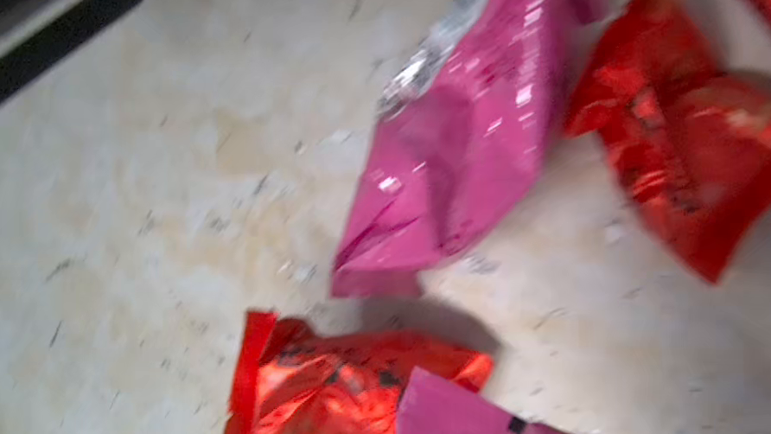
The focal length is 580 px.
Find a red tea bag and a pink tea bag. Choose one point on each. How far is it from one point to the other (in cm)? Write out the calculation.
Red tea bag: pixel (707, 145), depth ~ 18.5 cm
Pink tea bag: pixel (476, 98), depth ~ 19.3 cm
Gap in the image plane ~ 7.5 cm
Depth gap = 19.3 - 18.5 = 0.8 cm
Straight-line distance = sqrt(gap in the image plane**2 + depth gap**2) = sqrt(7.5**2 + 0.8**2) = 7.5 cm
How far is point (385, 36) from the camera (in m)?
0.24
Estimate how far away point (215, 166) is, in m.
0.26
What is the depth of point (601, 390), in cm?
21.6
